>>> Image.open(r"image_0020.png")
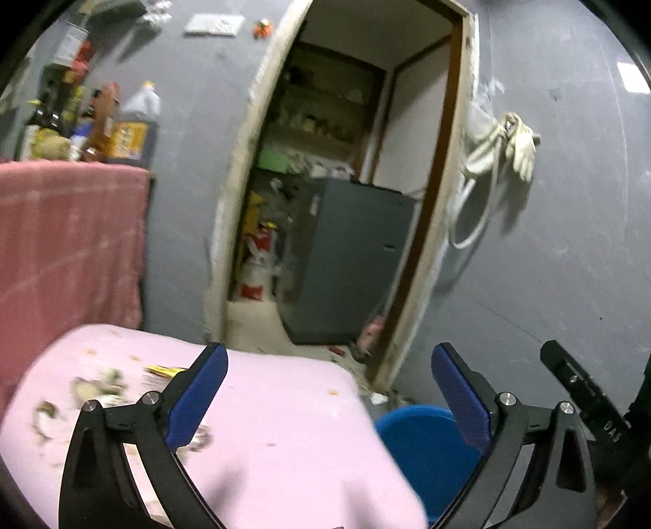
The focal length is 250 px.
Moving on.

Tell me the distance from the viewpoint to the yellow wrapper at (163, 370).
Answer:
20.9 centimeters.
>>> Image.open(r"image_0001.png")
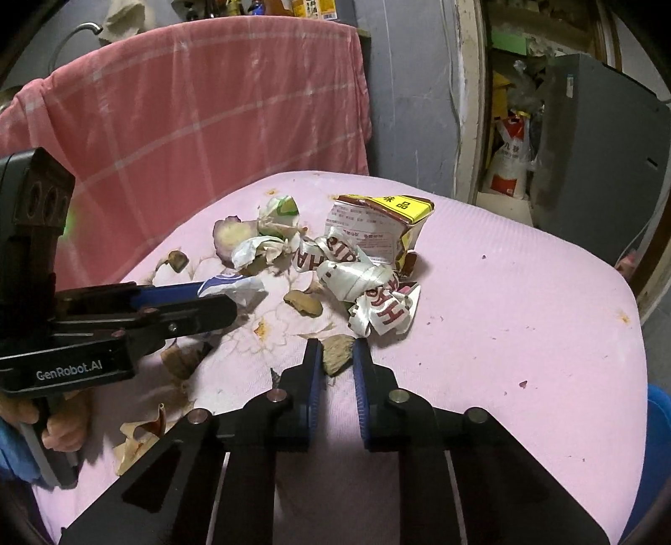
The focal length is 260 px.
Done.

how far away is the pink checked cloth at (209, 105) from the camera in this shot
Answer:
23.1 centimeters.
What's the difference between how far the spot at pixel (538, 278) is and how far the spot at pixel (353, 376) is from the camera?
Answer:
2.7 centimeters.
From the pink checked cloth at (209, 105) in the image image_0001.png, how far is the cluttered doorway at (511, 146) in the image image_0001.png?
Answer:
144.0 centimeters.
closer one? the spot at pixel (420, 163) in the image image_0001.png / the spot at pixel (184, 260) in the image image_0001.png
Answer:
The spot at pixel (184, 260) in the image image_0001.png.
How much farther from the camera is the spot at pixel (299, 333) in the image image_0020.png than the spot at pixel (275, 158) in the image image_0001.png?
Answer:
90.4 centimeters.
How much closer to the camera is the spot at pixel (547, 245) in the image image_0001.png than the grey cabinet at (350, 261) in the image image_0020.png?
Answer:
102.9 centimeters.
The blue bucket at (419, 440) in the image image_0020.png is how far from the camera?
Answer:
43.2 centimeters.
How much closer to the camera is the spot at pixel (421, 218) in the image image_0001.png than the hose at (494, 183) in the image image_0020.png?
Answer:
52.6 centimeters.
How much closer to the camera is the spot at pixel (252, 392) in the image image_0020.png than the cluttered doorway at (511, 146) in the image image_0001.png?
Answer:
72.1 centimeters.
